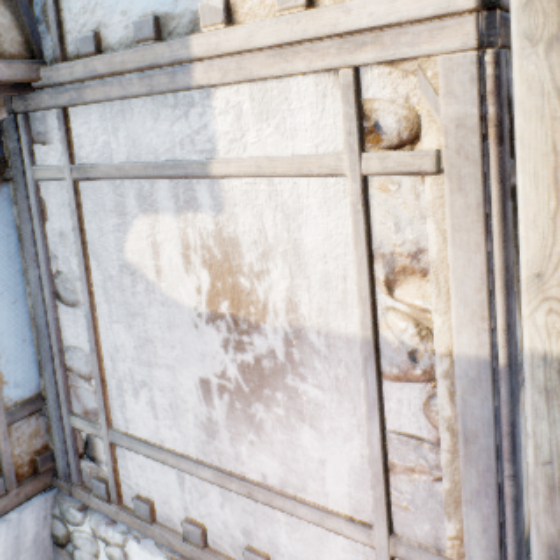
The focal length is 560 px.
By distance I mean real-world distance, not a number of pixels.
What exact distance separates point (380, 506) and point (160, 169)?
199 cm

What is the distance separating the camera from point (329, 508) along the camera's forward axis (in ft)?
10.2

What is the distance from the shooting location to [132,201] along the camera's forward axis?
3.25 meters

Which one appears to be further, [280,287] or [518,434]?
[280,287]

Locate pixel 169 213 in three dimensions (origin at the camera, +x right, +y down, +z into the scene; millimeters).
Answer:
(-630, -392, 3116)

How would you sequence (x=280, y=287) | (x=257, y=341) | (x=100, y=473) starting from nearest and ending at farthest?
(x=280, y=287) → (x=257, y=341) → (x=100, y=473)

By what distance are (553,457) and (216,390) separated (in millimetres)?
1744

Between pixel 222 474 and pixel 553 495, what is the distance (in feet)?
5.96

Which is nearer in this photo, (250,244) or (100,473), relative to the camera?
(250,244)

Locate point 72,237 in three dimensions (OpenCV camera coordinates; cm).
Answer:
(-138, -30, 366)

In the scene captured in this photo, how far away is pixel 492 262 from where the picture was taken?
2.23m

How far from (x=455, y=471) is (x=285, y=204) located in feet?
4.46

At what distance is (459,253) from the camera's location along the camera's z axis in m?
2.27

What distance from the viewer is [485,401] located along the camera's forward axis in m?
2.42

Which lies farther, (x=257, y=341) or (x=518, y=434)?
(x=257, y=341)

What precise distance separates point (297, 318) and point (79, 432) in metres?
2.25

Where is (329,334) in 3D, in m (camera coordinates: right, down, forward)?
(0.22, 0.23, 2.78)

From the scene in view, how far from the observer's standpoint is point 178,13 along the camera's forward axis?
8.76 feet

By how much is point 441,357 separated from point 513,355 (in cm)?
27

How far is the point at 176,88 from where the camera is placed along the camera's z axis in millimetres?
2761

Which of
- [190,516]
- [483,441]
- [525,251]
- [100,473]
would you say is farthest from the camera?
[100,473]

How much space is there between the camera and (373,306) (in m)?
2.57

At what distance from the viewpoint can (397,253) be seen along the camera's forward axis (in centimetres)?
246
